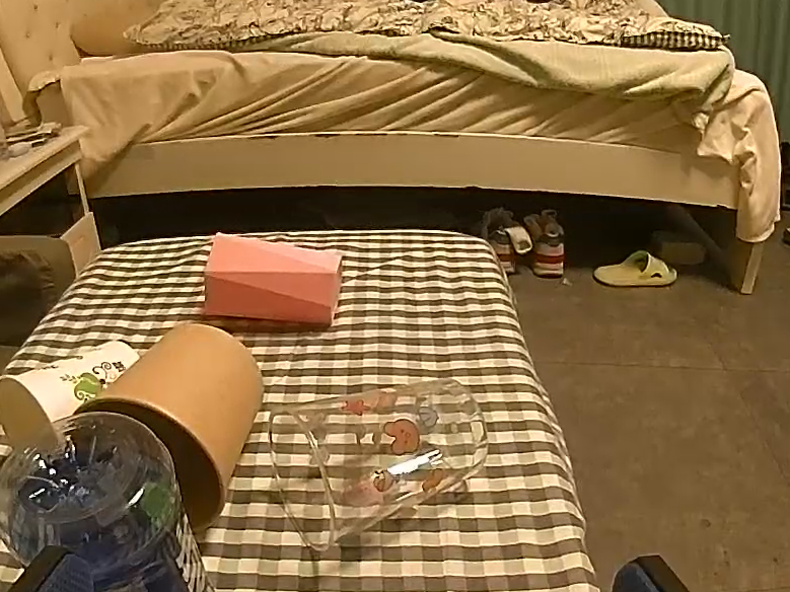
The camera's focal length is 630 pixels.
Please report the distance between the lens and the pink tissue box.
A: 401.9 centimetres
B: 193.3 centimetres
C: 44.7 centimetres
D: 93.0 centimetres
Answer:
C
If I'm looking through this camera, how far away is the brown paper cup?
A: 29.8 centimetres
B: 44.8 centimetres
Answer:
A
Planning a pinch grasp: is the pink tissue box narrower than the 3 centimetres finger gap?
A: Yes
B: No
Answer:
B
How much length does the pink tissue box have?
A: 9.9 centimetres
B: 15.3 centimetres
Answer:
A
